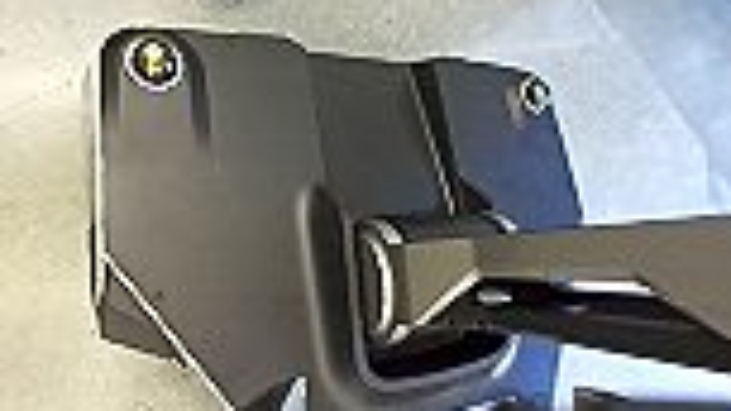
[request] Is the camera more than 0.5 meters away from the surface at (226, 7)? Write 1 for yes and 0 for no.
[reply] 1
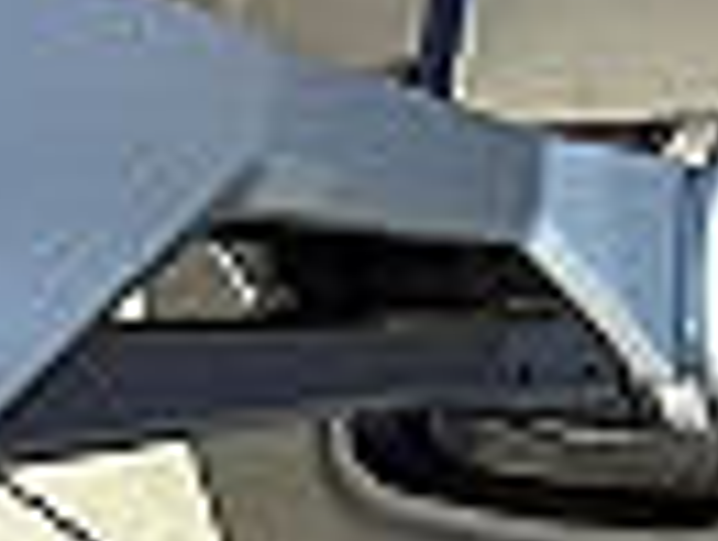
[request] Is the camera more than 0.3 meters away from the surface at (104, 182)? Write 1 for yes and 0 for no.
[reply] 0
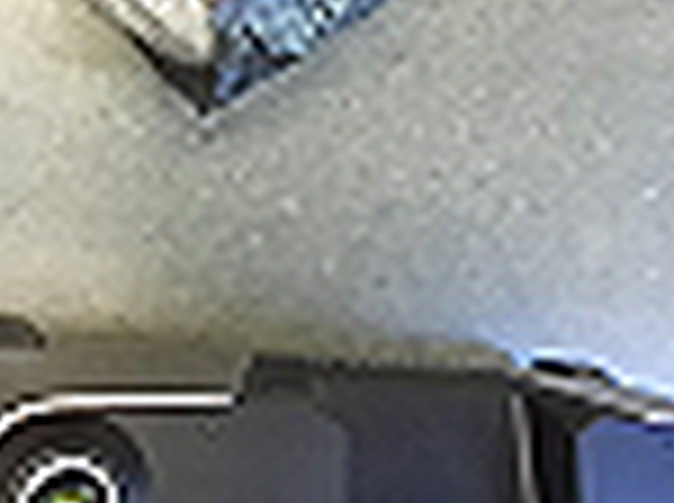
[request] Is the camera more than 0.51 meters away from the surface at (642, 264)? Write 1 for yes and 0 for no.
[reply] 1
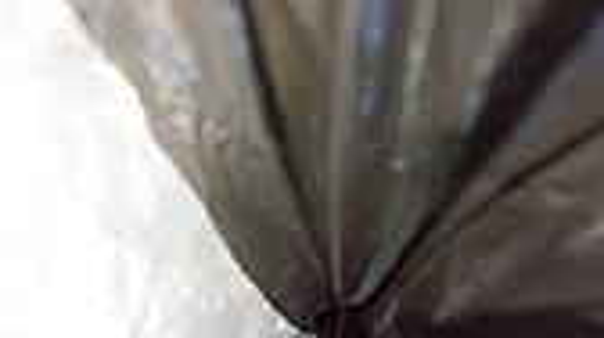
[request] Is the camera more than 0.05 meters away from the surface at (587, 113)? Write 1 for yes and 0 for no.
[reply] 1
